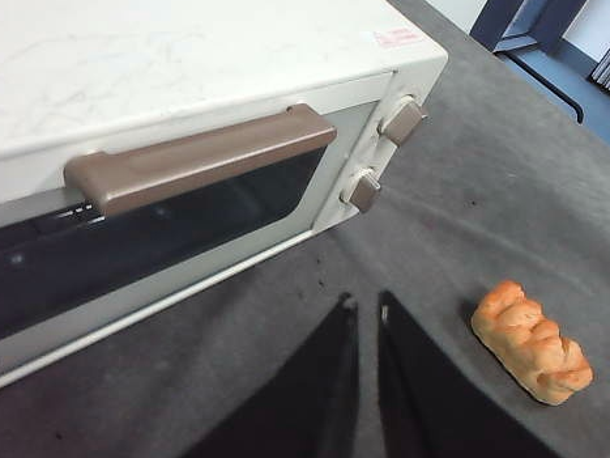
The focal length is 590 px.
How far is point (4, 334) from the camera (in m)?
0.290
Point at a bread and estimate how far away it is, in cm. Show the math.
Position in the image: (532, 340)
Edge pixels: (506, 370), (554, 322)
Size in the image = sqrt((554 - 506)^2 + (370 - 322)^2) = 68 px
Actual size ≈ 5.6 cm
Distance = focal length * actual size / size in the image = 590 * 5.6 / 68 = 48.6 cm
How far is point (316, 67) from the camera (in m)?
0.330
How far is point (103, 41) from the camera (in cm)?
27.0
